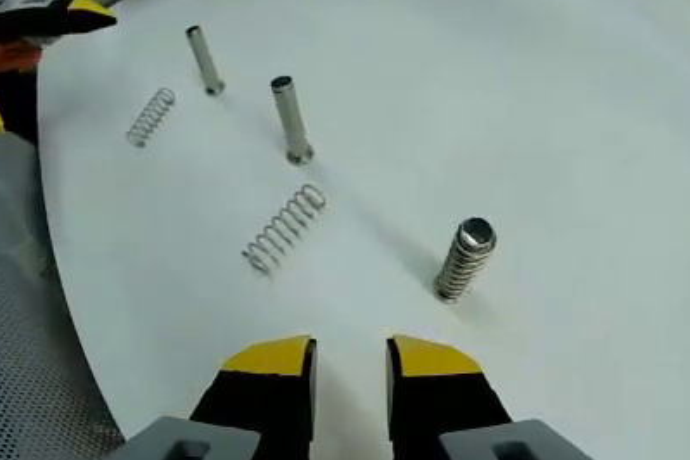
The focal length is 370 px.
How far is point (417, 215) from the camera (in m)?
0.192
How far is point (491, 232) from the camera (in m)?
0.121
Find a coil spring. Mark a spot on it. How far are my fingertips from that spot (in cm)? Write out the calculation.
Where the fingertips would meet: at (347, 348), depth ~ 12.5 cm
Coil spring: at (279, 237), depth ~ 19.2 cm
Forward = object depth - fingertip depth = 19.2 - 12.5 = 6.7 cm
Right of the fingertips ~ -3.5 cm
Down from the fingertips ~ -3.2 cm
Total distance = sqrt(forward**2 + right**2 + down**2) = sqrt(6.7**2 + (-3.5)**2 + (-3.2)**2) = 8.2 cm
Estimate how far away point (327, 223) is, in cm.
19.4
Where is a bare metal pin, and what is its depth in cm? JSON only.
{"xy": [298, 151], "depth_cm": 21.5}
